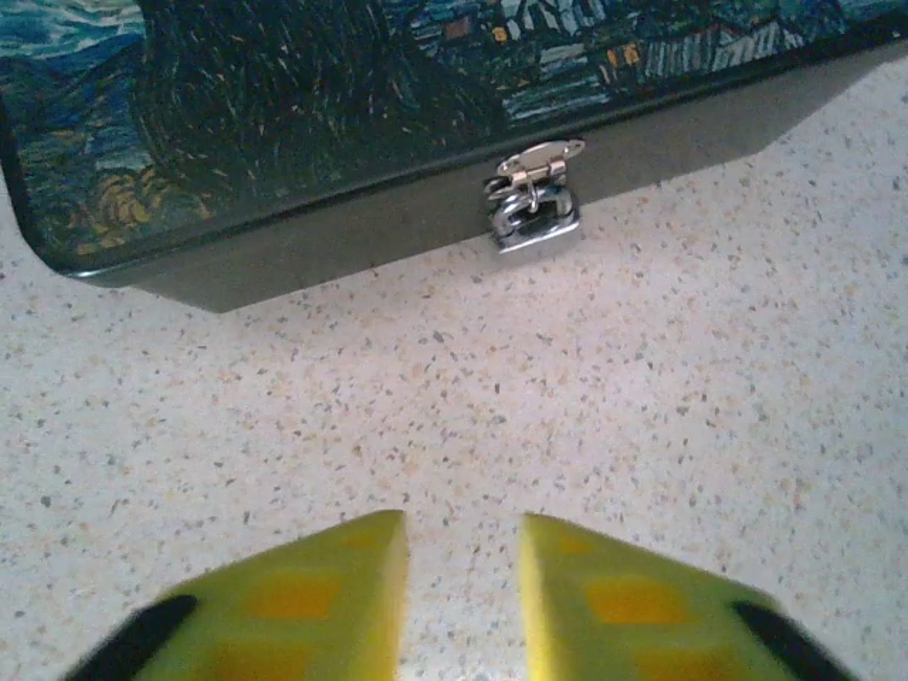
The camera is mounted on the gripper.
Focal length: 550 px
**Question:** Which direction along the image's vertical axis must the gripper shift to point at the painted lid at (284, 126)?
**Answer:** up

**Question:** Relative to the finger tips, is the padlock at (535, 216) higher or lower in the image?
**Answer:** higher

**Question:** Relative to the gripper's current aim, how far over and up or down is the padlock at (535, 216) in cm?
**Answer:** right by 2.3 and up by 2.8

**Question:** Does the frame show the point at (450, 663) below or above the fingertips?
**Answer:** below

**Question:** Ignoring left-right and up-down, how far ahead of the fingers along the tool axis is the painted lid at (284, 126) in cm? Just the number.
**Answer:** 6.7

